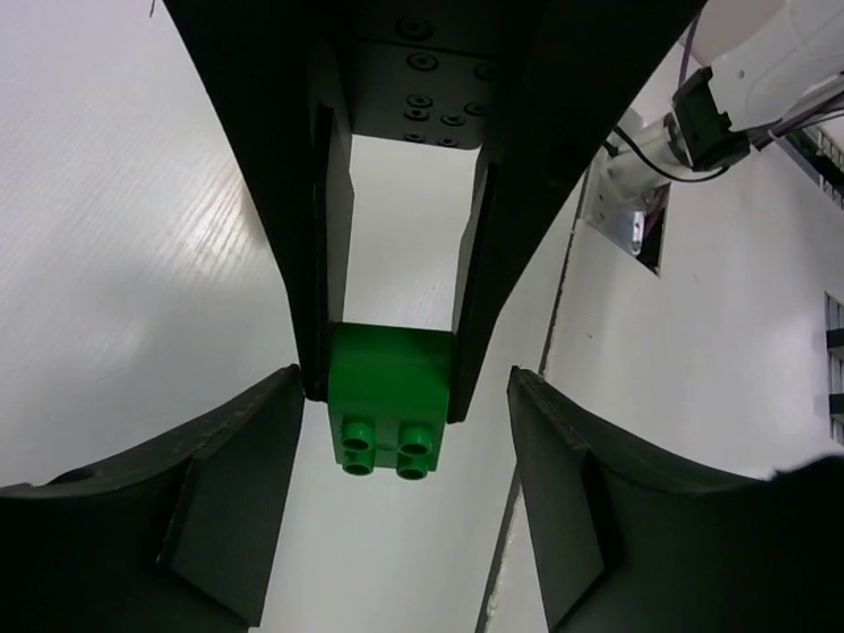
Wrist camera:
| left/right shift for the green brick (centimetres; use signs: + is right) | -0.3 |
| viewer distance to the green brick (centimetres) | 13.4 |
